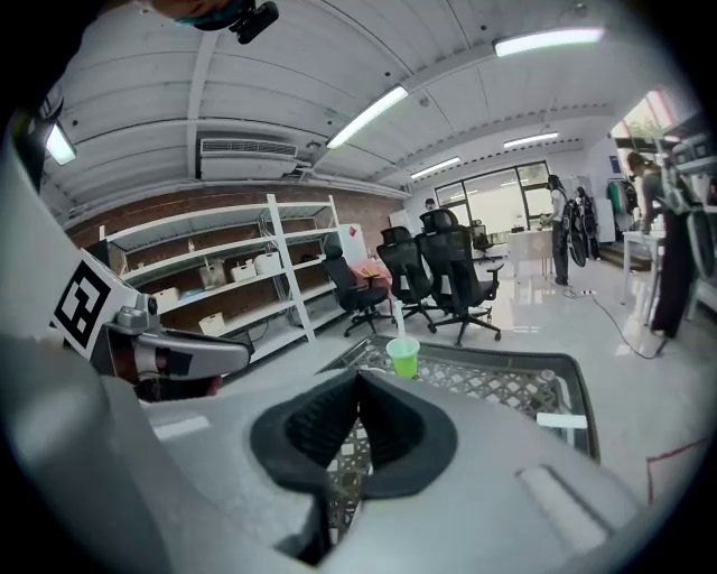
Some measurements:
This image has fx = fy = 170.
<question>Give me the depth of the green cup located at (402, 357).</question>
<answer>34.0 cm.</answer>
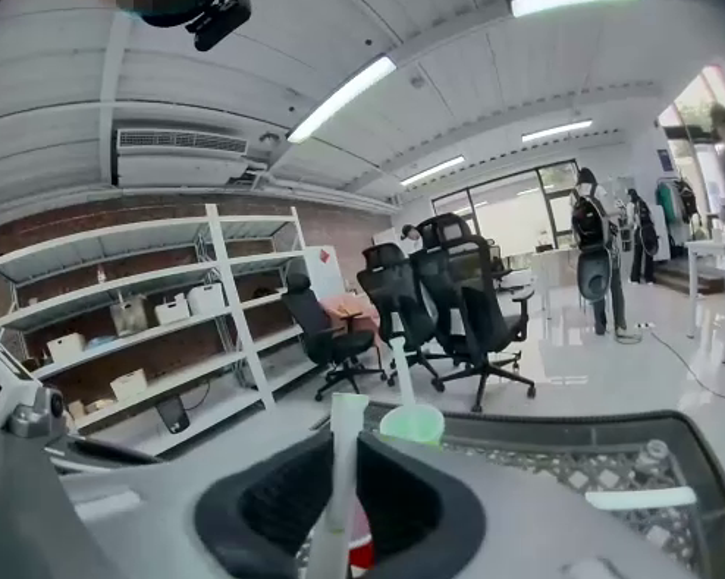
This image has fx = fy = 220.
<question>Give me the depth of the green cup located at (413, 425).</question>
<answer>23.1 cm.</answer>
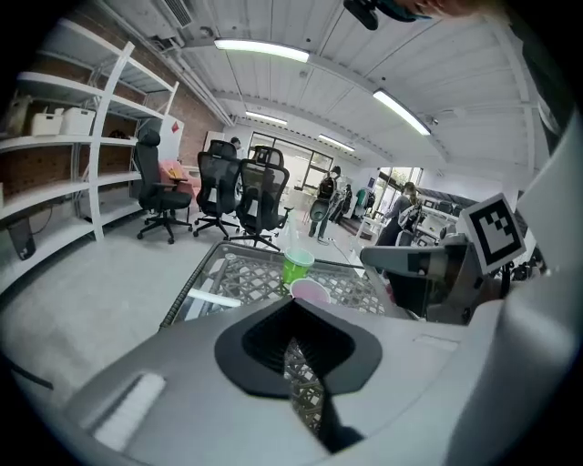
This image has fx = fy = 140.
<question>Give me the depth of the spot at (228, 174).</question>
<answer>135.1 cm.</answer>
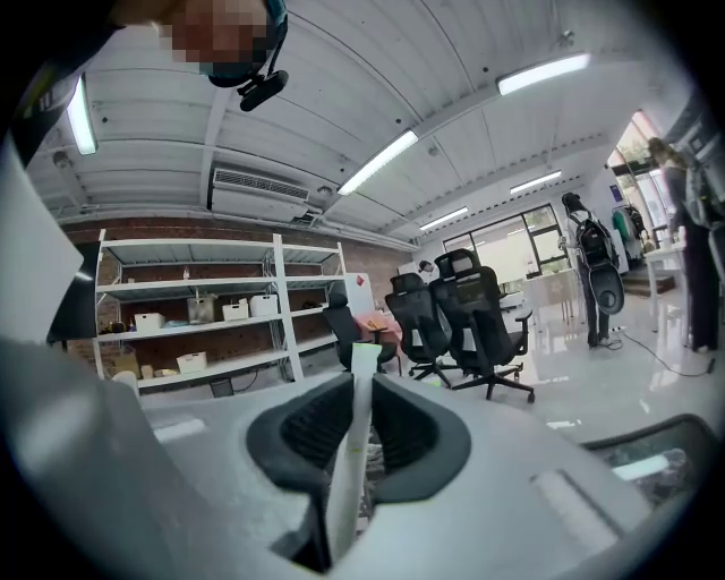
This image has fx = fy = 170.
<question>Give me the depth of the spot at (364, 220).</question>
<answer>380.3 cm.</answer>
